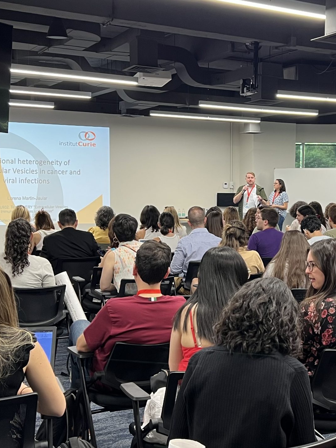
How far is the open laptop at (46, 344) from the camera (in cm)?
261.9
